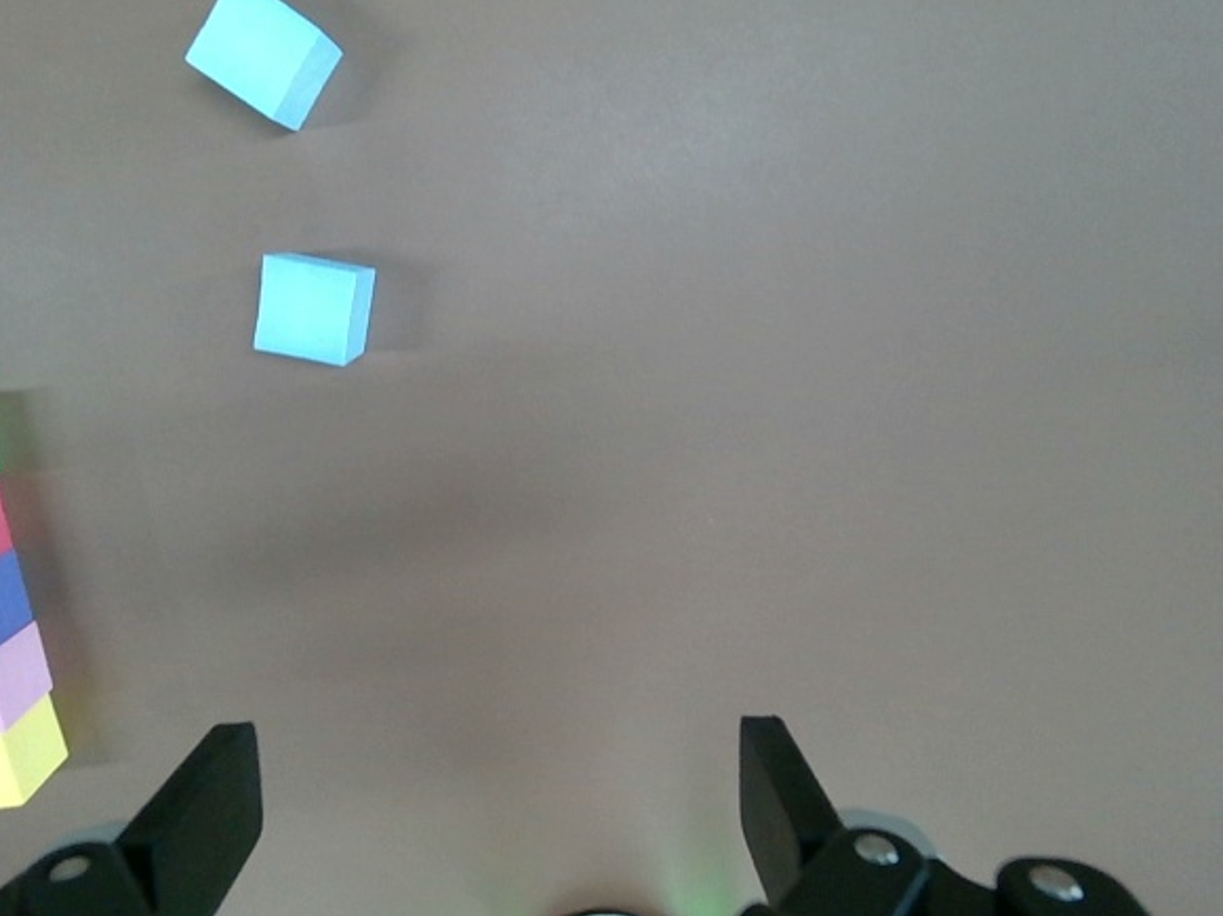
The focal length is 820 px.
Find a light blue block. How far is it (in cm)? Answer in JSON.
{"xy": [257, 45], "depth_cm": 48.1}
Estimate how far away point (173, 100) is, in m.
0.542
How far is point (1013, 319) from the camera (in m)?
0.584
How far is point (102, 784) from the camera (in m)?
0.666
